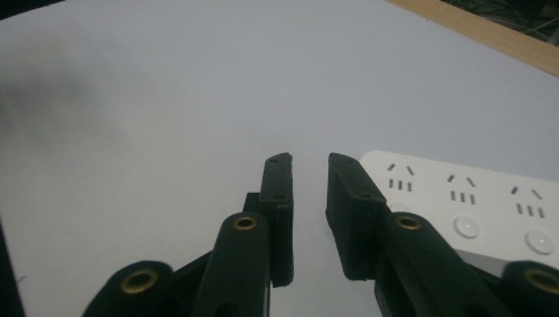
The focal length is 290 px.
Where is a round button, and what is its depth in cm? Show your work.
Position in the image: (538, 241)
Edge pixels: (539, 231), (539, 252)
Apparent span = 252 - 231 = 21 px
Actual span ≈ 1.4 cm
Depth = focal length × actual span / apparent span = 290 × 1.4 / 21 = 19.3 cm
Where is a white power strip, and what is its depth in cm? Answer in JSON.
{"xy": [489, 209], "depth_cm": 19.0}
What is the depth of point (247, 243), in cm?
6.6
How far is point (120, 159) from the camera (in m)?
0.262
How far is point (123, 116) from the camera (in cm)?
29.4
